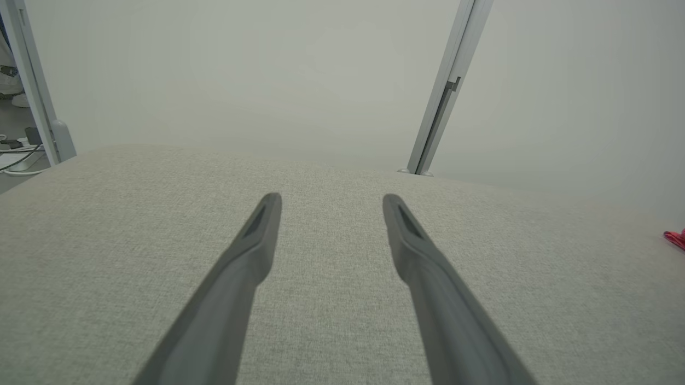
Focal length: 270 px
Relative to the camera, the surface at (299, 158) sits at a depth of 74.2 cm.
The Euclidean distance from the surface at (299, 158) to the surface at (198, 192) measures 44.5 cm.
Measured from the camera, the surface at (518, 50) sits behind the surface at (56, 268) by 39.8 cm.
